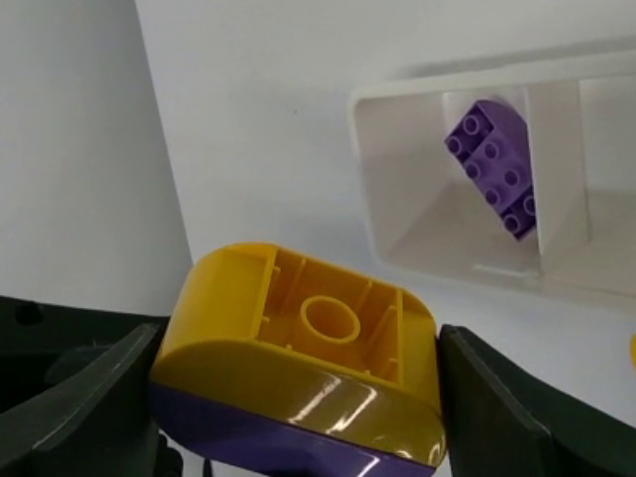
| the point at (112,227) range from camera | 73.8 cm. |
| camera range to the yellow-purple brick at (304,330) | 12.4 cm. |
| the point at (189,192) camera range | 64.6 cm. |
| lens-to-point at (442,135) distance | 34.1 cm. |
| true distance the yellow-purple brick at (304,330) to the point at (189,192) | 54.1 cm. |
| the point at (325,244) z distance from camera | 47.8 cm. |
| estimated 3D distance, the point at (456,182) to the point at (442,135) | 2.7 cm. |
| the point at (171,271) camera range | 79.4 cm. |
